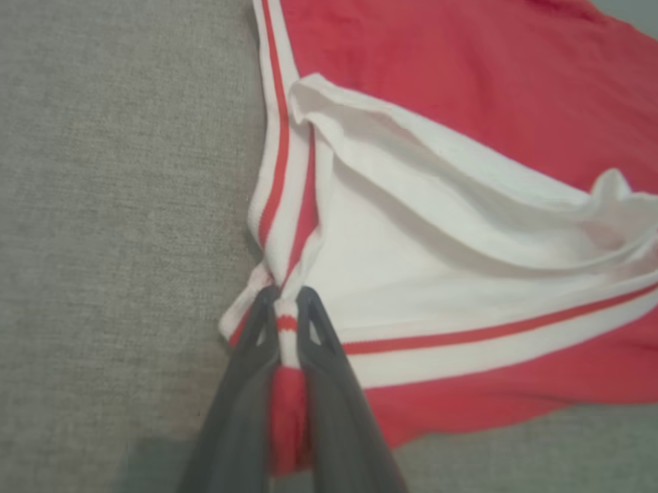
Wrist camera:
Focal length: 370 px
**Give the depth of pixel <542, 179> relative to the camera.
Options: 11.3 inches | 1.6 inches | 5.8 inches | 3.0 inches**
5.8 inches

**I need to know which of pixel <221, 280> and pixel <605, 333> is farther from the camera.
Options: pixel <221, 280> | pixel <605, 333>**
pixel <605, 333>

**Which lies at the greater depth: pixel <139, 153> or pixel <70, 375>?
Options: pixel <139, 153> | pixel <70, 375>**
pixel <139, 153>

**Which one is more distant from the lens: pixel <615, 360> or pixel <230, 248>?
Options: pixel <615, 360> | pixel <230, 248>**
pixel <615, 360>

